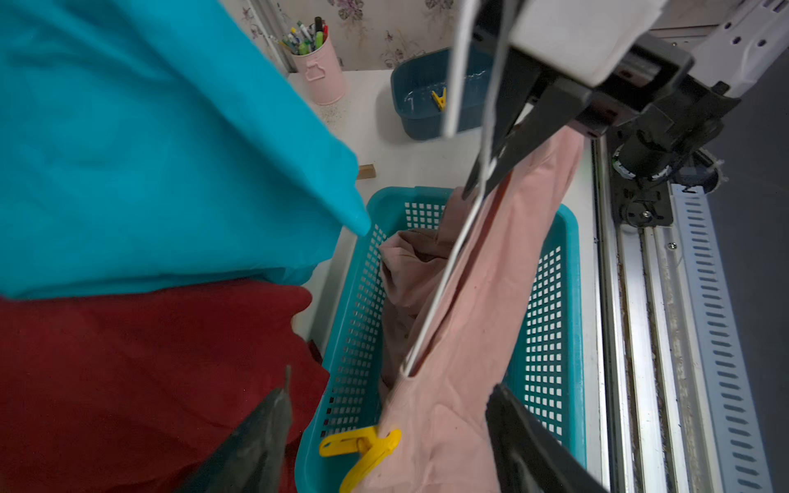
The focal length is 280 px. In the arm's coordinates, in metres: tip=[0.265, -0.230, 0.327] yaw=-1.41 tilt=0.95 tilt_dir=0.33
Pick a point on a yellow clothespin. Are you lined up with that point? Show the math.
Yellow clothespin: pixel (360, 440)
Spot straight below the gripper: (445, 393)
Offset right in the picture ≈ -0.042 m
Offset up in the picture ≈ -0.024 m
Picture right, in the arm's axes = (cos(yaw), sin(yaw)) = (cos(-1.41), sin(-1.41)) = (0.160, -0.987)
Picture up, in the arm's axes = (-sin(yaw), cos(yaw)) = (0.987, 0.160)
Move = offset right * picture right + offset up * picture up = -0.042 * (0.160, -0.987) + (-0.024) * (0.987, 0.160) = (-0.030, 0.038) m
Target = tip + move = (0.265, -0.230) + (-0.030, 0.038) = (0.235, -0.192) m
Length of the move = sqrt((-0.030)^2 + 0.038^2) = 0.048 m
Lined up (within 0.02 m)? 0.048 >= 0.02, so no
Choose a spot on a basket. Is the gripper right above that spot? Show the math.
Basket: pixel (543, 377)
Spot straight below the gripper: (445, 393)
Offset right in the picture ≈ 0.112 m
Offset up in the picture ≈ 0.014 m
Picture right, in the arm's axes = (cos(yaw), sin(yaw)) = (cos(-1.41), sin(-1.41)) = (0.160, -0.987)
Picture up, in the arm's axes = (-sin(yaw), cos(yaw)) = (0.987, 0.160)
Move = offset right * picture right + offset up * picture up = 0.112 * (0.160, -0.987) + 0.014 * (0.987, 0.160) = (0.032, -0.108) m
Target = tip + move = (0.265, -0.230) + (0.032, -0.108) = (0.297, -0.338) m
Length of the move = sqrt(0.032^2 + (-0.108)^2) = 0.113 m
Lined up (within 0.02 m)? 0.113 >= 0.02, so no
